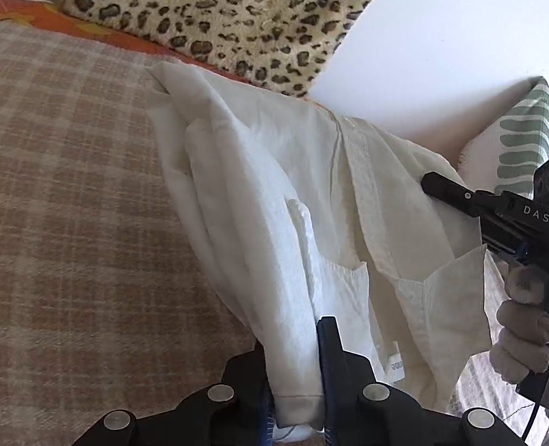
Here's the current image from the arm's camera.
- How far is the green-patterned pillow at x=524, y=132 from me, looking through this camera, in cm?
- about 64.3 cm
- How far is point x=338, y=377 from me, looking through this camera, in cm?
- about 8.0 cm
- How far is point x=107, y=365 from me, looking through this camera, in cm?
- about 13.2 cm
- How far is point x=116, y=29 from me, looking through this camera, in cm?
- about 31.0 cm
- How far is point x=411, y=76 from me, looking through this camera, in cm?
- about 58.1 cm
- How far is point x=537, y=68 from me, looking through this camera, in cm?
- about 60.2 cm
